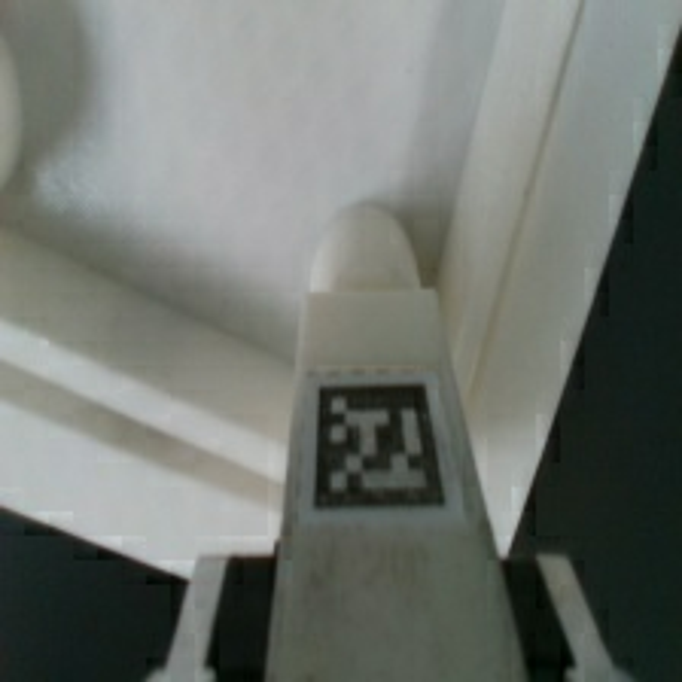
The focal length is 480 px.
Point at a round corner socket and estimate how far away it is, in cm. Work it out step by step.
Position in the image: (363, 248)
Endpoints: (321, 248), (409, 248)
Size in pixels = 409 - 321 = 88 px
True size: about 2.4 cm
Depth = focal length * true size / size in pixels = 480 * 2.4 / 88 = 13.1 cm
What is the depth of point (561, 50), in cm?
10.1
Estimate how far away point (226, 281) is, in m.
0.140
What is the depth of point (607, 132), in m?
0.104
